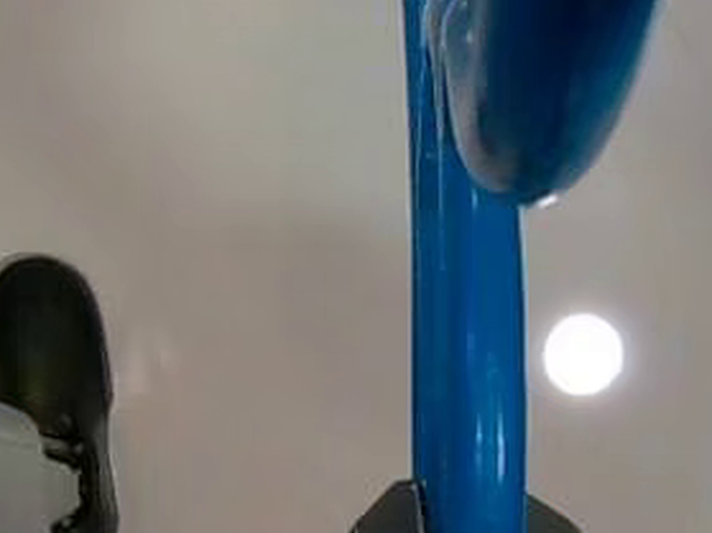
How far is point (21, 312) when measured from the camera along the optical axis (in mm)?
603

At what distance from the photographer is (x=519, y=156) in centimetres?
6.5

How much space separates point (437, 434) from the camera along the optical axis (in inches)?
3.03

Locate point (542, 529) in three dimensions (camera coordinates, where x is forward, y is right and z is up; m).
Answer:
(0.084, 0.015, -0.022)

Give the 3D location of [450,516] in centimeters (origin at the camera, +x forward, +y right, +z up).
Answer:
(7.4, 0.7, -1.8)

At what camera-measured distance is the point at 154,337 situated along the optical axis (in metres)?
0.637

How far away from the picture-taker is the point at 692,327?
673 mm

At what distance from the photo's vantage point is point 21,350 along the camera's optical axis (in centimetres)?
60.2

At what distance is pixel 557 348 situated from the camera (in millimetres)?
662

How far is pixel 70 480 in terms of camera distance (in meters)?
0.592

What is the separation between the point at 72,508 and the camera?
59.5 centimetres
